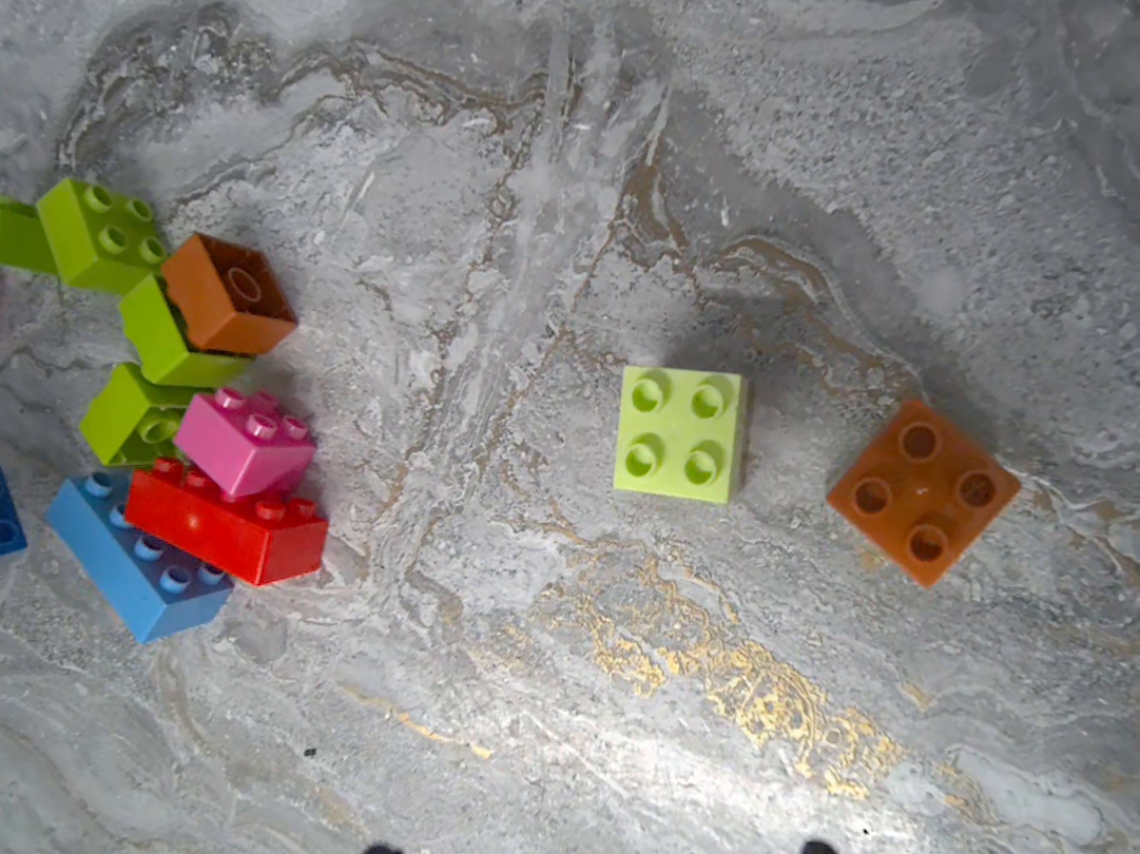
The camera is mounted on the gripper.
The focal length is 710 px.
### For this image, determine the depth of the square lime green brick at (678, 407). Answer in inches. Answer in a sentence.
The square lime green brick at (678, 407) appears at a camera distance of 7.3 inches.

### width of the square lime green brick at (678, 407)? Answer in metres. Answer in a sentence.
The true width of the square lime green brick at (678, 407) is 0.033 metres.

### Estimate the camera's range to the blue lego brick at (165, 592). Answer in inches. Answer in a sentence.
In camera coordinates, the blue lego brick at (165, 592) has a depth of 10.1 inches.

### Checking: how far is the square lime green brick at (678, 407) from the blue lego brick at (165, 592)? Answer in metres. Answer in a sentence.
Taking depth into account, the square lime green brick at (678, 407) and the blue lego brick at (165, 592) are 0.199 metres apart.

